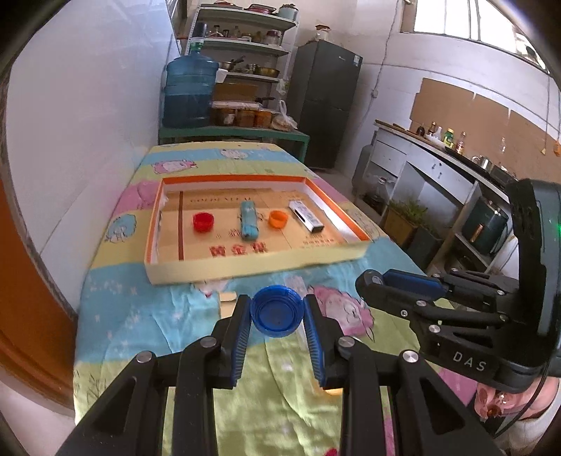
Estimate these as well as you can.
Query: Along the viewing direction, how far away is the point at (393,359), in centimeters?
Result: Around 6.8 centimeters.
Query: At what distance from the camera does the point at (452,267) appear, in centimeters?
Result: Roughly 102.0 centimeters from the viewpoint.
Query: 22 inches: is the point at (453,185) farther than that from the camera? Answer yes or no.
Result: yes
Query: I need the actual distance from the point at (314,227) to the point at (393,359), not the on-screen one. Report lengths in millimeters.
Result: Roughly 280 millimeters in a straight line.
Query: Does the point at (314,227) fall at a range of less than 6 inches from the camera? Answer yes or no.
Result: no
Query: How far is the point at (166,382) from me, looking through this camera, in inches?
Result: That's 2.5 inches.
